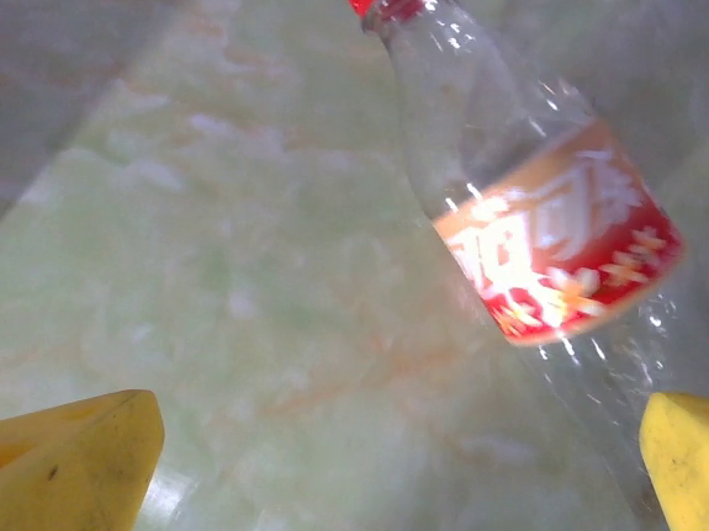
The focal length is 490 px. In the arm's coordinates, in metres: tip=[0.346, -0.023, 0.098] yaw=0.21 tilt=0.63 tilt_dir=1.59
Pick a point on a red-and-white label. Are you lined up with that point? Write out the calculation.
Red-and-white label: at (585, 226)
Spot straight below the gripper: (369, 340)
Offset right in the picture ≈ 0.056 m
Offset up in the picture ≈ 0.037 m
Picture right, in the arm's axes = (cos(yaw), sin(yaw)) = (cos(0.21), sin(0.21)) = (0.978, 0.208)
Picture up, in the arm's axes = (-sin(yaw), cos(yaw)) = (-0.208, 0.978)
Move = offset right × picture right + offset up × picture up = 0.056 × (0.978, 0.208) + 0.037 × (-0.208, 0.978) = (0.047, 0.048) m
Target = tip + move = (0.346, -0.023) + (0.047, 0.048) = (0.393, 0.025) m
Distance to move = √(0.047² + 0.048²) = 0.067 m
Lined up (within 0.02 m)? 0.067 ≥ 0.02, so no
